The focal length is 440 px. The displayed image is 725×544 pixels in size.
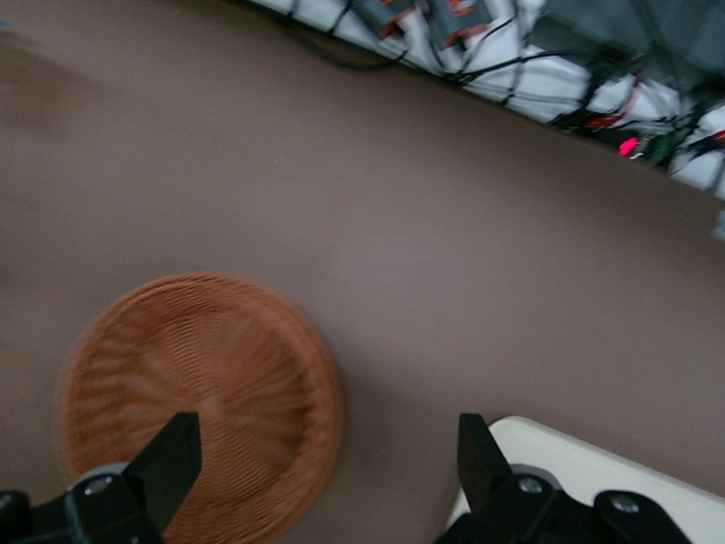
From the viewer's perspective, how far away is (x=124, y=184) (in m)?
0.52

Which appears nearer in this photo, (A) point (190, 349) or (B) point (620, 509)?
(B) point (620, 509)

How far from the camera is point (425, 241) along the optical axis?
508mm

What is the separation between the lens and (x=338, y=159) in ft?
1.69

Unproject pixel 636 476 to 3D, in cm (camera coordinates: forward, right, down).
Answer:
(48.7, 30.2, 22.2)

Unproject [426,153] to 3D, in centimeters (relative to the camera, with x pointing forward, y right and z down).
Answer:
(51.3, 7.1, -14.5)

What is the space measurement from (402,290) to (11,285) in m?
0.46

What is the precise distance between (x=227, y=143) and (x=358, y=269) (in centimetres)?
21.7

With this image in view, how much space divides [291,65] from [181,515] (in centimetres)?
52.6

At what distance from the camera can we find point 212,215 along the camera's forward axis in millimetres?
517

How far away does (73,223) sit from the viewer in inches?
20.54

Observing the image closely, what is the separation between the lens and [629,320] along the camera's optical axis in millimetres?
495

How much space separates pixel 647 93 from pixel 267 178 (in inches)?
17.31

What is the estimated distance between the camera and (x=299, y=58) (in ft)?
1.72

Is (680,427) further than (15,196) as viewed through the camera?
No

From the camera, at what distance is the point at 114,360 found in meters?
0.48

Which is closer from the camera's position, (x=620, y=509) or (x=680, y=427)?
(x=620, y=509)
